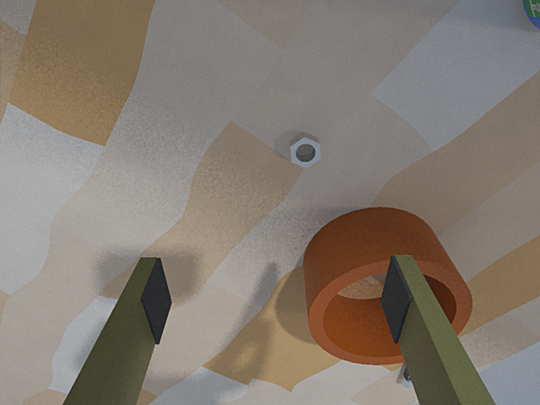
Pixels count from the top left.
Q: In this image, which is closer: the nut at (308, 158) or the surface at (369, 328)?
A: the nut at (308, 158)
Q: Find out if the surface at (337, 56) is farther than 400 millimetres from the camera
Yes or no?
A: no
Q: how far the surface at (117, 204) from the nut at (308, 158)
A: 124 millimetres
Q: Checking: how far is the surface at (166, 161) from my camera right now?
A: 199 millimetres
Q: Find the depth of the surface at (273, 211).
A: 217 millimetres
